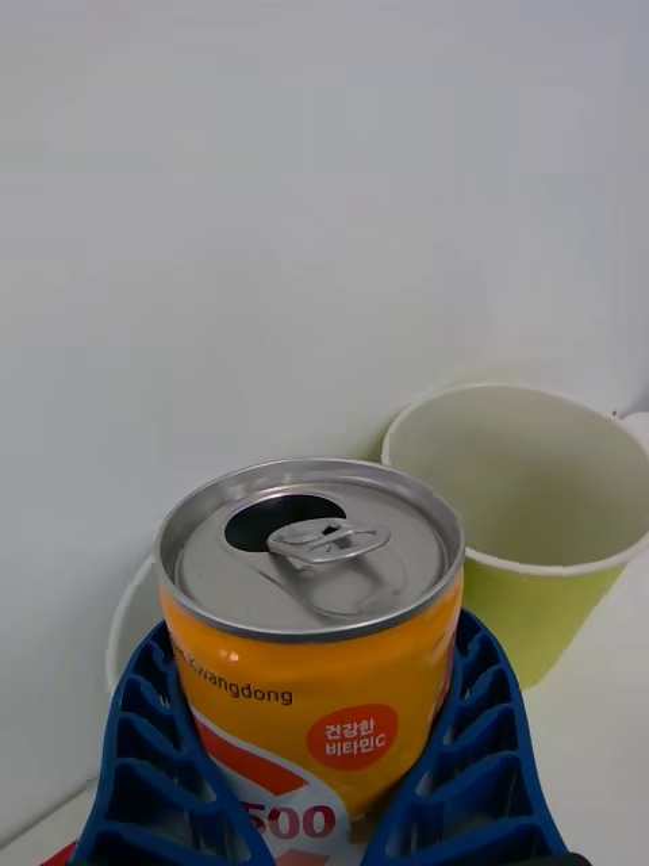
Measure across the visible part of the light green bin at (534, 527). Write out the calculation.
Physical size ≈ 20.3 cm
Opposite edges: (458, 385), (603, 596)
Size in the image = √((603 - 458)² + (596 - 385)²) = 256 px
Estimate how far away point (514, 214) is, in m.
0.43
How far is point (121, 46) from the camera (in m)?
0.23
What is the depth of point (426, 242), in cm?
38.6
